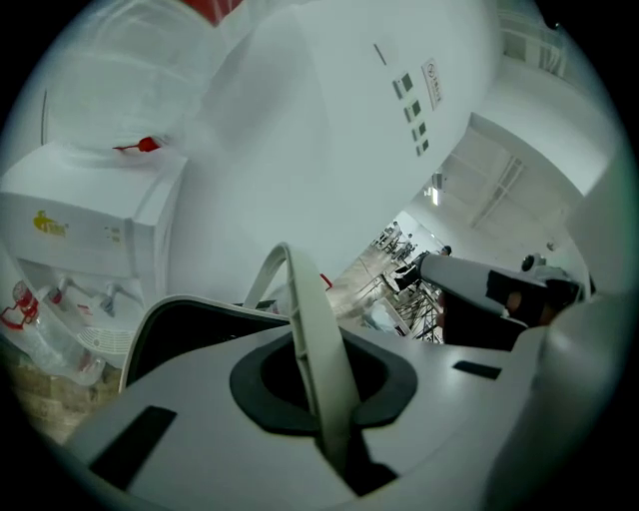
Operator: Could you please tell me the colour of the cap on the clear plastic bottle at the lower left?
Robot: Red
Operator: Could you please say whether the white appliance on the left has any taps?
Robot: Yes, the white appliance on the left has taps on its front.
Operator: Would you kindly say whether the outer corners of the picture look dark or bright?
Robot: Dark, nearly black
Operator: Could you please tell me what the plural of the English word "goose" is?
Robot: The plural of "goose" is "geese".
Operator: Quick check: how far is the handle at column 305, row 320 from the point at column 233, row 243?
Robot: Approximately 518 millimeters.
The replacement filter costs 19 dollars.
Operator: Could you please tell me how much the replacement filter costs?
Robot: 19 dollars
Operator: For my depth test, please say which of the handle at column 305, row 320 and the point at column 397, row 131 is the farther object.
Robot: Probably the point at column 397, row 131.
